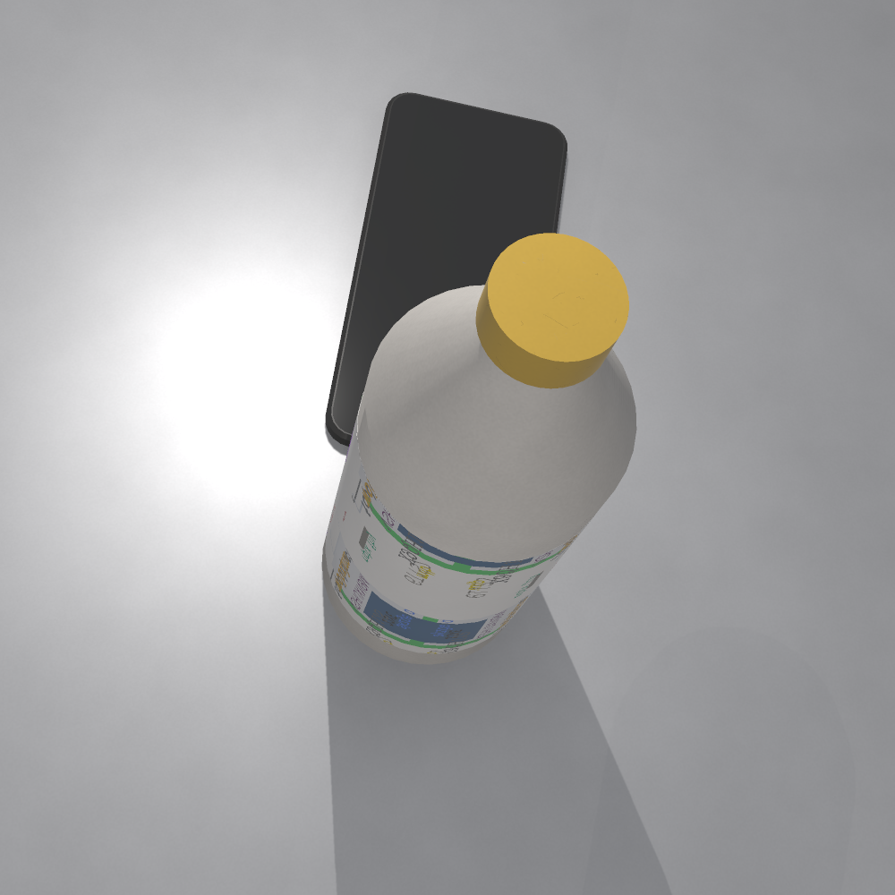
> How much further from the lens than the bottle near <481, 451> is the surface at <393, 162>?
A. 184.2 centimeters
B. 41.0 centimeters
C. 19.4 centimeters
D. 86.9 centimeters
C
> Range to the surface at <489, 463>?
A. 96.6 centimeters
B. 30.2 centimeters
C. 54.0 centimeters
B
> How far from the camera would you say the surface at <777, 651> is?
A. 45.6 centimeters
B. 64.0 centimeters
A
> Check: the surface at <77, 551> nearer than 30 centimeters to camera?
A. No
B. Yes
A
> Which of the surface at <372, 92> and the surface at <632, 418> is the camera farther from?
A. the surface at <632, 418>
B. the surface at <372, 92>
B
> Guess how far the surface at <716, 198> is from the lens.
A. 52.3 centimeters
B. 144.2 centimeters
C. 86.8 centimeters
A
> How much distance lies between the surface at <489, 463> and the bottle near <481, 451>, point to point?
0.3 centimeters
